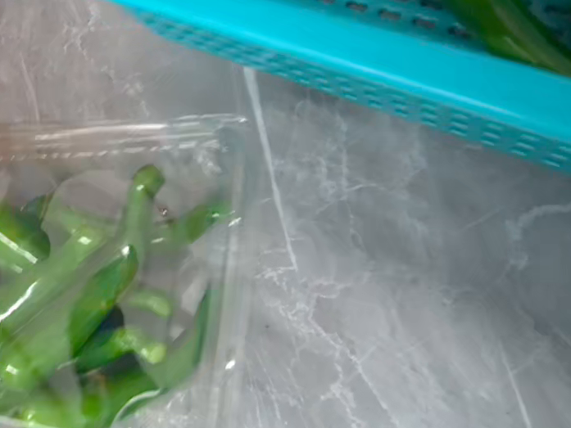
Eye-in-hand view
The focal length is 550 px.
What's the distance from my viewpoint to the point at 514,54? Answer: It's about 235 mm away.
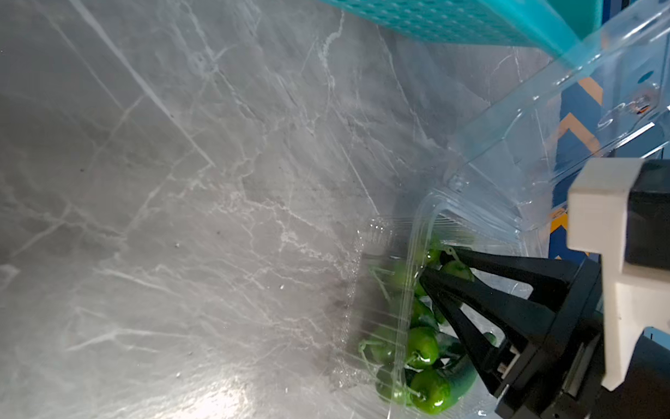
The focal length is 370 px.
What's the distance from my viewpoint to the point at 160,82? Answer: It's about 140 mm away.
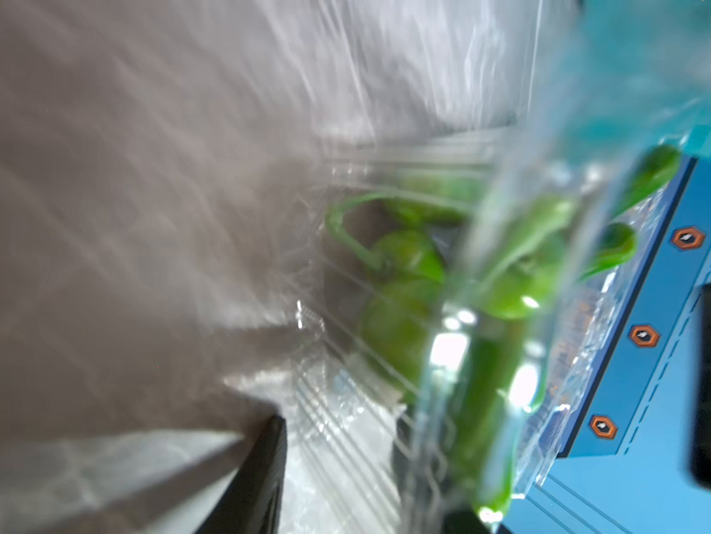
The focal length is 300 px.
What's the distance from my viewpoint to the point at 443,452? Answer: It's about 79 mm away.
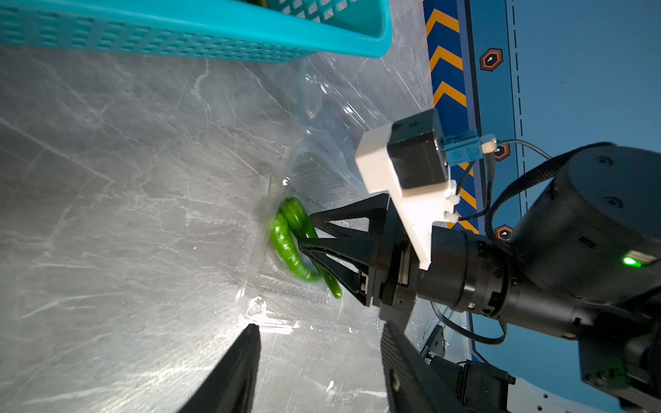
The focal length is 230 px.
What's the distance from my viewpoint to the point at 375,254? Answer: It's about 188 mm away.
